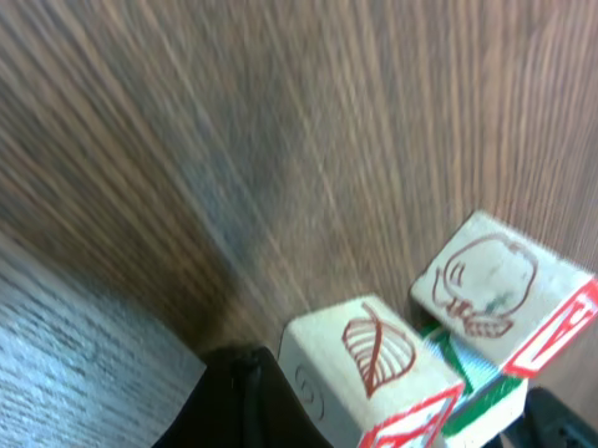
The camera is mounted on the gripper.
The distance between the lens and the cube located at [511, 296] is 0.10 m.
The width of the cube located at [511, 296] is 0.04 m.
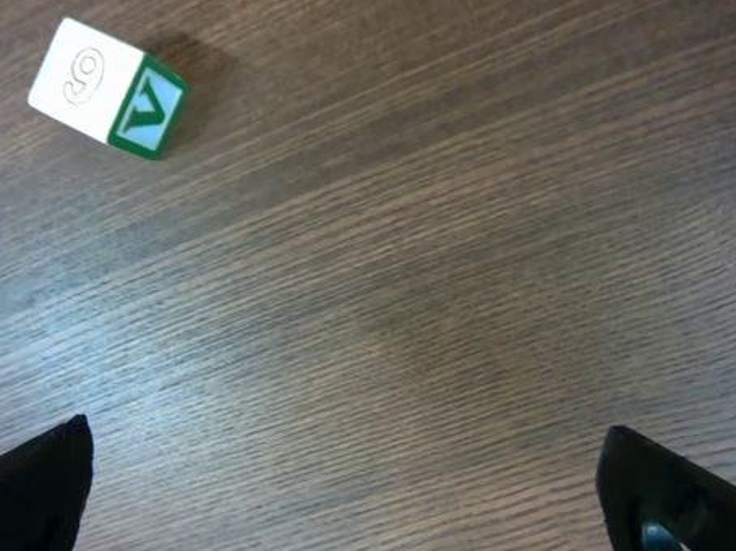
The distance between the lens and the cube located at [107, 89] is 0.15 m.
